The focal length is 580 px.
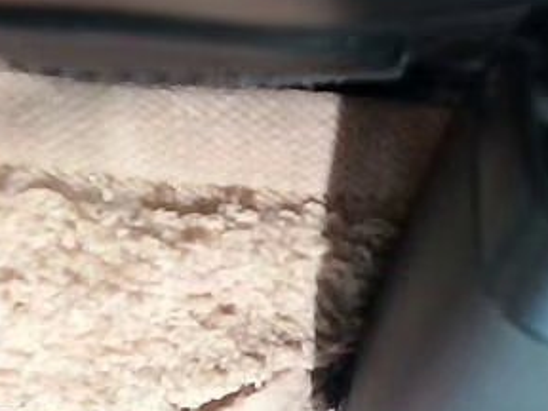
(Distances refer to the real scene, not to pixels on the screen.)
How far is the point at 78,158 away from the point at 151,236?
1.3cm

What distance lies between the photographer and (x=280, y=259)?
0.242 feet

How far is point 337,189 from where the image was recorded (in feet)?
0.242

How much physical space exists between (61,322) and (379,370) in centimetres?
4.2

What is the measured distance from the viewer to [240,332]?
0.251ft

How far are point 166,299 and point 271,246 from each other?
0.015 metres

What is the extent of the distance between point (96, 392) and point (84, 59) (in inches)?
1.74

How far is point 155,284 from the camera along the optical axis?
7.4 cm

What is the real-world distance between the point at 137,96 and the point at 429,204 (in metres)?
0.038

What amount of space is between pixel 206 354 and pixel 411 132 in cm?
4.0

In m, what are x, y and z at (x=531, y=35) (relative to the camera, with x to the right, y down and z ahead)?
(0.025, -0.016, 0.056)

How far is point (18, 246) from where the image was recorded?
0.074 metres

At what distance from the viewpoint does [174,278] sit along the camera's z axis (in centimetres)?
7.4

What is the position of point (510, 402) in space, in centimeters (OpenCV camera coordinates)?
(2.6, 2.2, 6.0)

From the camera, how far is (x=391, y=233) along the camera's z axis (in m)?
0.075

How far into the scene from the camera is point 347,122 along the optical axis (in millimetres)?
73

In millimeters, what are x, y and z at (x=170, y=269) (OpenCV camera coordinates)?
(-13, 8, 73)

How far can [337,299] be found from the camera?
76 mm
